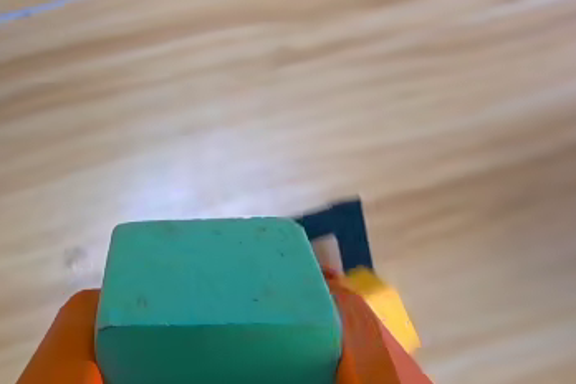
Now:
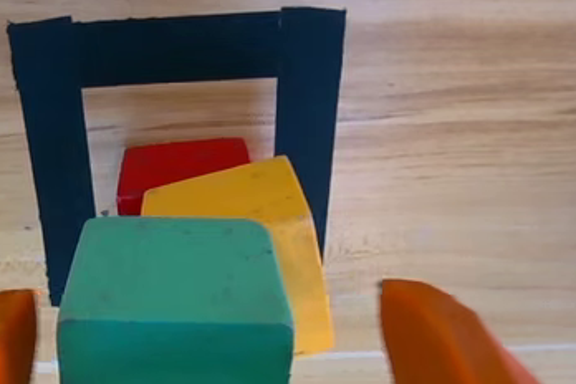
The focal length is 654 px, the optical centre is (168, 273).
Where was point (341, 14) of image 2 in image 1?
[359, 199]
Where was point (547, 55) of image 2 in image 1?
[459, 191]
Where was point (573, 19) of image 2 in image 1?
[464, 173]
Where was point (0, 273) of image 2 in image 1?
hidden
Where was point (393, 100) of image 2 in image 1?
[395, 231]
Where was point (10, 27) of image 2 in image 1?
hidden
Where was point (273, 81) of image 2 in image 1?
[335, 238]
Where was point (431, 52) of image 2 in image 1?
[405, 205]
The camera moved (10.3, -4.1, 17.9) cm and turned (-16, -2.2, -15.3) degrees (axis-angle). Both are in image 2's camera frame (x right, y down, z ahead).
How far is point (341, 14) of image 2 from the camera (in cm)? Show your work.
In image 1: (359, 199)
Lens distortion: small
Corrected for the turn = (359, 199) rotated by (16, 2.2, 15.3) degrees = (439, 66)
Parallax in x = 439 - 341 = 98 px
Pixels from centre = 439 - 168 = 271 px
Depth = (focal length × move right - pixels from centre × move ahead) / parallax = (654 × 10.3 - 271 × 17.9) / 98 = (6736.2 - 4850.9) / 98 = 1885.3 / 98 = 19.2 cm
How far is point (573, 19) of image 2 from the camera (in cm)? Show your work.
In image 1: (464, 173)
Lens distortion: too large to triangulate
Estimated depth ≈ 19.6 cm
